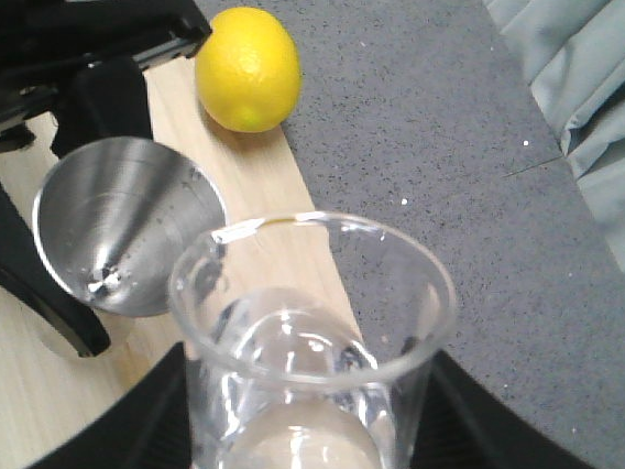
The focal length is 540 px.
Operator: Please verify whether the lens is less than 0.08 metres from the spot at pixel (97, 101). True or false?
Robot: false
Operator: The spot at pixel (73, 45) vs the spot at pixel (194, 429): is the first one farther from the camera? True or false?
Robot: true
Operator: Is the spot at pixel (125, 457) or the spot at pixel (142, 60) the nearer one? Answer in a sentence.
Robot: The spot at pixel (125, 457) is in front.
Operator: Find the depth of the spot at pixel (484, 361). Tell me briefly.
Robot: Somewhere near 0.422 metres.
